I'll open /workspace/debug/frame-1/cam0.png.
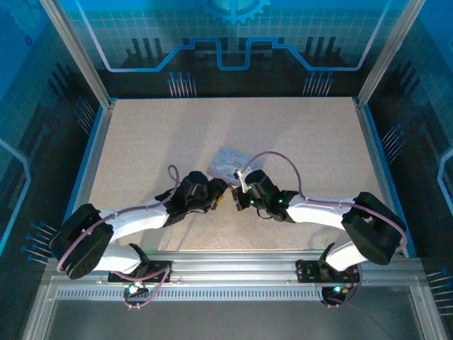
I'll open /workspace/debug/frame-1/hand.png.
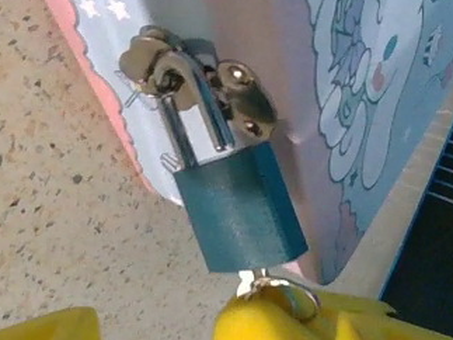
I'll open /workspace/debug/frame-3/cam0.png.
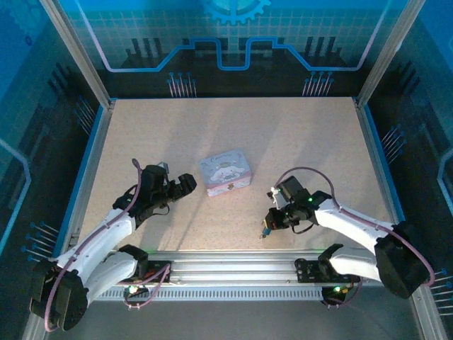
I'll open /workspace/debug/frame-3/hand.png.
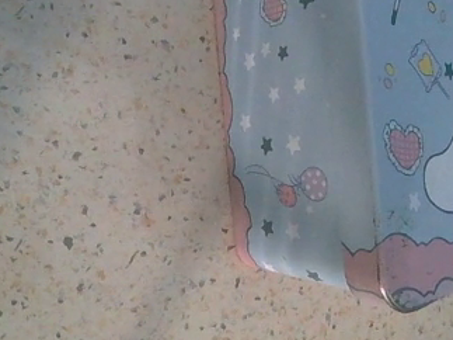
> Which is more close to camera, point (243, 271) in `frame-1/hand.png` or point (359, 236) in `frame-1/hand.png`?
Point (243, 271) in `frame-1/hand.png` is closer to the camera.
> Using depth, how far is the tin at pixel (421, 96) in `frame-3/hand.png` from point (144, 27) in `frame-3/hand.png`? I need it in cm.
About 9.9cm apart.
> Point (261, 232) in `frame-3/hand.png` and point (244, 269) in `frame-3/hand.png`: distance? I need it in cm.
I'd say 2.6cm.
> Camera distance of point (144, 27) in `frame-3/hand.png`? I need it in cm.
19.8cm.
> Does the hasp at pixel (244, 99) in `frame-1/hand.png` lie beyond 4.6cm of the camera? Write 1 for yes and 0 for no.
1
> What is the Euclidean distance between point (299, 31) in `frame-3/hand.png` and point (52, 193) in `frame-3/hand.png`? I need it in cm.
Close to 9.7cm.
